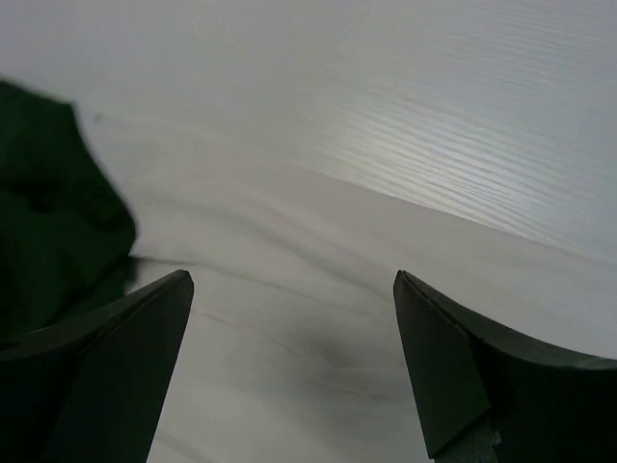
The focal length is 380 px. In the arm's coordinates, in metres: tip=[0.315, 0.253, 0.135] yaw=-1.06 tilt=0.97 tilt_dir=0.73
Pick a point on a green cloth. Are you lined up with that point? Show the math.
Green cloth: pixel (67, 227)
Going straight down, the gripper lands at: (352, 269)
Gap right in the image ≈ -0.239 m
Gap up in the image ≈ 0.032 m
Image right, in the arm's axes = (cos(yaw), sin(yaw)) = (cos(-1.06), sin(-1.06)) = (0.489, -0.872)
Image up, in the arm's axes = (-sin(yaw), cos(yaw)) = (0.872, 0.489)
Move = gap right * image right + gap up * image up = -0.239 * (0.489, -0.872) + 0.032 * (0.872, 0.489) = (-0.089, 0.224) m
Goal = tip + move = (0.315, 0.253) + (-0.089, 0.224) = (0.226, 0.477) m
Distance to move = sqrt((-0.089)^2 + 0.224^2) = 0.241 m
Lined up (within 0.02 m)? 0.241 >= 0.02, so no
